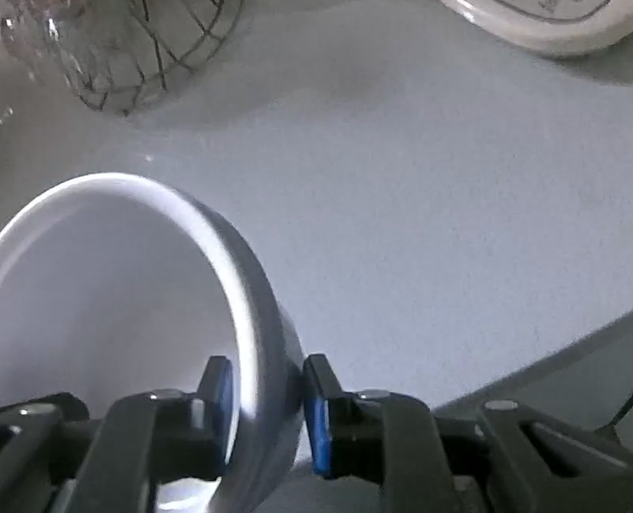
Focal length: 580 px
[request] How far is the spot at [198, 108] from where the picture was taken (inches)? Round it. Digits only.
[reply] 16
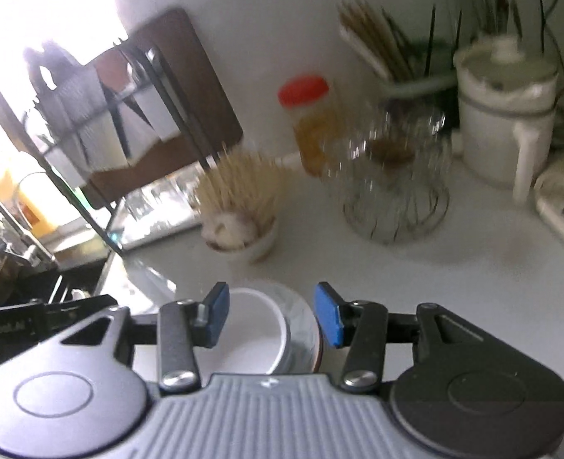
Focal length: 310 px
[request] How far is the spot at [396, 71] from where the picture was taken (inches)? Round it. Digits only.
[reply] 17
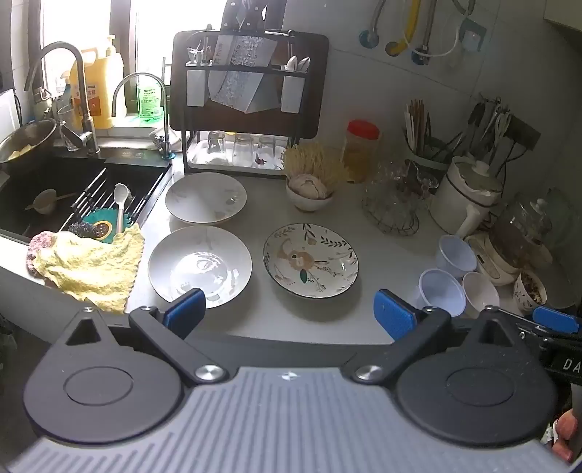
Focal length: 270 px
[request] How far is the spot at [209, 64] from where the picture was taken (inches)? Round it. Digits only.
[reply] 20
